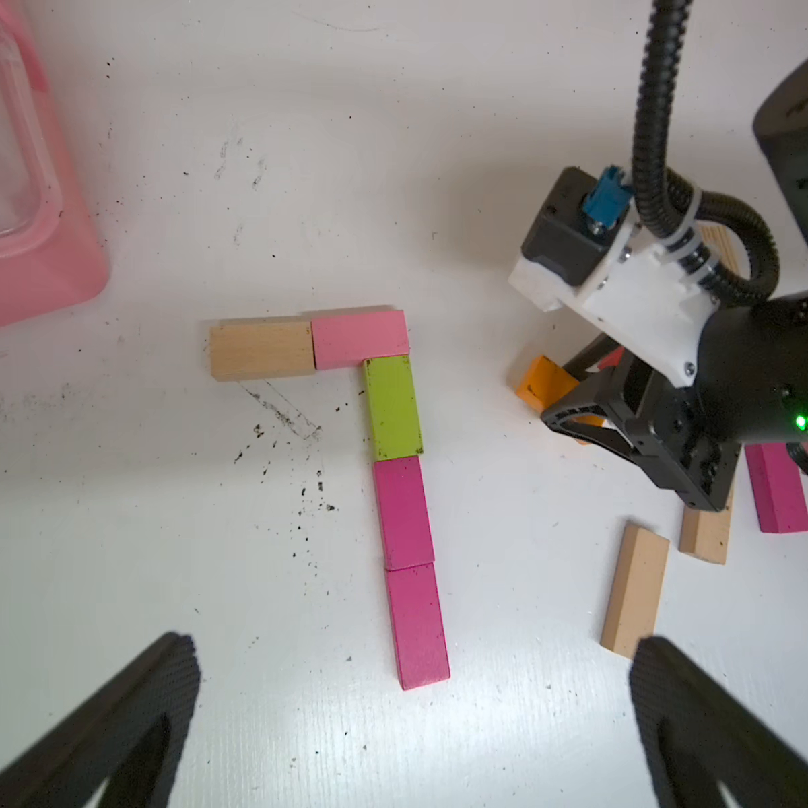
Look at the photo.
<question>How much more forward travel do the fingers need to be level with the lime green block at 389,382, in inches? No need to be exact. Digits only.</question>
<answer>8</answer>
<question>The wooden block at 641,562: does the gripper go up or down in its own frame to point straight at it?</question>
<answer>down</answer>
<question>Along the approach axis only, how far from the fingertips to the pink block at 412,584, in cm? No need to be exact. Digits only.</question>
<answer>13</answer>
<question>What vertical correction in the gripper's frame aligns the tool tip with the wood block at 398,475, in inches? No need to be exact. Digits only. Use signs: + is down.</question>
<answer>3</answer>
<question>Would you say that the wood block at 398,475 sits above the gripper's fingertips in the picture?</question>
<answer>yes</answer>
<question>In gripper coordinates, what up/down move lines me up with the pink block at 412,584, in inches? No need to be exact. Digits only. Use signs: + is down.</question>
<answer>5</answer>
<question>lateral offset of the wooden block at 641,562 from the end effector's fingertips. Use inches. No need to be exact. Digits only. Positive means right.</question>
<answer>6</answer>
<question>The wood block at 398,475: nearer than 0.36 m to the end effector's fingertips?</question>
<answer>yes</answer>
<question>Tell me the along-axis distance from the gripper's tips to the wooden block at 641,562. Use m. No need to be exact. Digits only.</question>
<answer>0.15</answer>
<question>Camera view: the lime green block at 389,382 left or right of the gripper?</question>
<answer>left</answer>
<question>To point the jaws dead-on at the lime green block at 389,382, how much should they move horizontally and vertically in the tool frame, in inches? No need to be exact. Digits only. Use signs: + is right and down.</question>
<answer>(-1, 1)</answer>
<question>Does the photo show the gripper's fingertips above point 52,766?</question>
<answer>yes</answer>
